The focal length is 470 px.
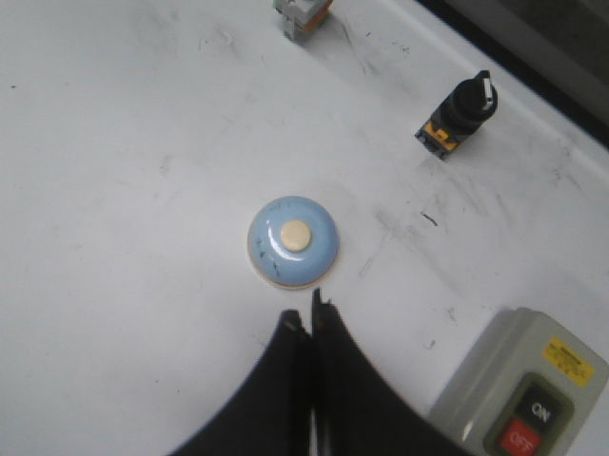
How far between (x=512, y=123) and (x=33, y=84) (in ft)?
1.145

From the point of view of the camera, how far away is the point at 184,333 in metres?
0.309

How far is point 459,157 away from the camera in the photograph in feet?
1.146

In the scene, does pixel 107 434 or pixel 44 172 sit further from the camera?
pixel 44 172

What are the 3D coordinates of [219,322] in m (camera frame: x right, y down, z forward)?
(-0.055, 0.070, 0.312)

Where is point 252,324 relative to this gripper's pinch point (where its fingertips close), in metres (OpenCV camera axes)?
(-0.036, 0.040, 0.198)

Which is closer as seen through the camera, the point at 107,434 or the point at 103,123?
the point at 107,434

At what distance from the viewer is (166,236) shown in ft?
1.049

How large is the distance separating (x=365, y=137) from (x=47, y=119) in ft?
0.737

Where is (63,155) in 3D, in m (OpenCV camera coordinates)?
(-0.163, -0.042, 0.323)

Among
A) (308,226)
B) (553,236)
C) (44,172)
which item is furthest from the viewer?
(553,236)

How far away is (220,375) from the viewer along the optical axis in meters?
0.306

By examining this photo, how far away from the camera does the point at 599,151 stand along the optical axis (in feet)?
1.175

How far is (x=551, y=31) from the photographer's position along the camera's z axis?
0.305m

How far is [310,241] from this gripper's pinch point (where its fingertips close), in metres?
0.174

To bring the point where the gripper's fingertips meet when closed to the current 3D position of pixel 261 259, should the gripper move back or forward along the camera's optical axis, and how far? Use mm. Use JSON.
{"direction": "forward", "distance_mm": 179}

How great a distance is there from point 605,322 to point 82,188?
376mm

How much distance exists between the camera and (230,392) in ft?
1.000

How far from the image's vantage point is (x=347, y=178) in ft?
1.112

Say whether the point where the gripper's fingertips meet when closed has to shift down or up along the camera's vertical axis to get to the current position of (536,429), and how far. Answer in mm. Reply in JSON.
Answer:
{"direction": "down", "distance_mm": 87}

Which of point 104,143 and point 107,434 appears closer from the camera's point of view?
point 107,434

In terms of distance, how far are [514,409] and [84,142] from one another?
1.046ft

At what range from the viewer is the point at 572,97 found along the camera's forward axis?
35.8 cm

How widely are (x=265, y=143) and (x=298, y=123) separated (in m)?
0.029

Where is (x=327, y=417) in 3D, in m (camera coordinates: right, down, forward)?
(0.004, 0.033, 0.077)

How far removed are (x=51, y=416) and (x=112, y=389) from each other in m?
0.039

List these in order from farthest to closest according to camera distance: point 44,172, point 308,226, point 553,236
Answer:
point 553,236
point 44,172
point 308,226
